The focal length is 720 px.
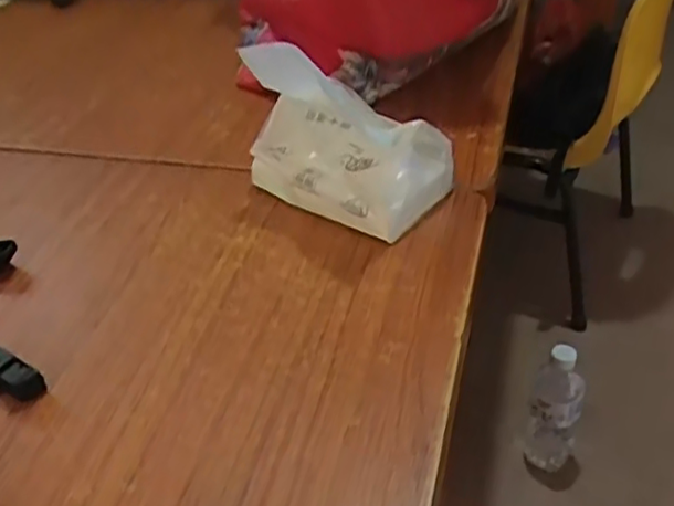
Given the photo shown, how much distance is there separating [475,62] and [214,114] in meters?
0.244

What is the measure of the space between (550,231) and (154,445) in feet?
2.858

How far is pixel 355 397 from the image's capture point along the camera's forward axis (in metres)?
0.394

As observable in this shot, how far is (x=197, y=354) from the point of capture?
42.3 centimetres

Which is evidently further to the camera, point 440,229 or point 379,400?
point 440,229

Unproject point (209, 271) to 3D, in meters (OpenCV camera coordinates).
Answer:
(-0.085, 0.012, 0.480)

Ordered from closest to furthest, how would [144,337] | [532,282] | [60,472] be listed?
1. [60,472]
2. [144,337]
3. [532,282]

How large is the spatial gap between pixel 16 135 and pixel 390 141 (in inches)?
15.06

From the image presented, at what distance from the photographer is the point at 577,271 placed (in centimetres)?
120.9

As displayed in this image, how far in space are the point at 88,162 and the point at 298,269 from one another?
235 mm

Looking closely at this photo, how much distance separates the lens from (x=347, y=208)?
490mm

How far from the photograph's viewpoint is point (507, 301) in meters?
1.244

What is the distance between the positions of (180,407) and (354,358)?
0.101 metres

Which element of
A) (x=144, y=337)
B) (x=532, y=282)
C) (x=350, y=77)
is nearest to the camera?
(x=144, y=337)

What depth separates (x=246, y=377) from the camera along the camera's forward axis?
0.407 metres

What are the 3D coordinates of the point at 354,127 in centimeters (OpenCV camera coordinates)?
(1.1, -8.2, 47.1)

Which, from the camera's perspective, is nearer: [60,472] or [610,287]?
[60,472]

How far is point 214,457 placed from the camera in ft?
1.214

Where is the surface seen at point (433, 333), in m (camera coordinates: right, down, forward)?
(0.057, 0.048, 0.426)

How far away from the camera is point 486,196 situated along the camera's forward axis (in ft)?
1.767

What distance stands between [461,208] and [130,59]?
38.2 centimetres

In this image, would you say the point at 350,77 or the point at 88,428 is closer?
the point at 88,428

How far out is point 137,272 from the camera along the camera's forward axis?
476mm
